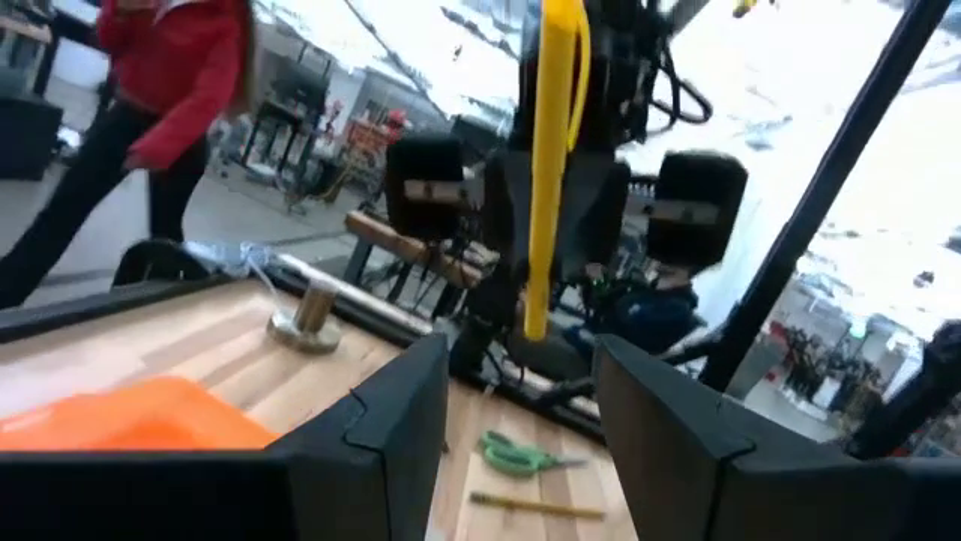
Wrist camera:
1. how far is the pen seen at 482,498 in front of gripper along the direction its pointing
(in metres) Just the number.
0.292
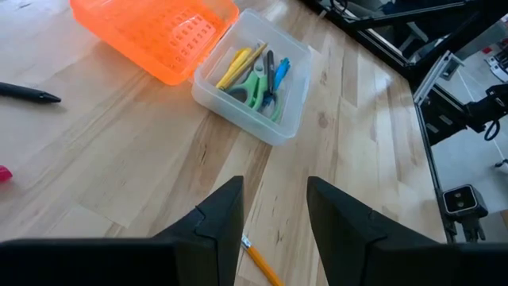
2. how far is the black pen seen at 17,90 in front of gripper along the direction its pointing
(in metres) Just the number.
0.110
